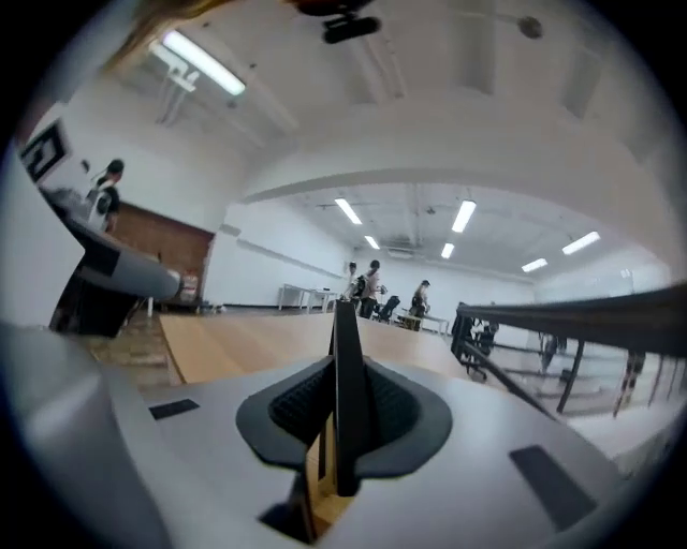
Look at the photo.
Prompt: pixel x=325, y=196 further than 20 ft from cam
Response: No.

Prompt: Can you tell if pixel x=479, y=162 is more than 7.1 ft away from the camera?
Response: No.

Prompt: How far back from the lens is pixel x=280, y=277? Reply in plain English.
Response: From where the picture was taken, pixel x=280, y=277 is about 14 ft away.

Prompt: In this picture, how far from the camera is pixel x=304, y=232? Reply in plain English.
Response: Along the camera's viewing axis, pixel x=304, y=232 is 15 ft out.

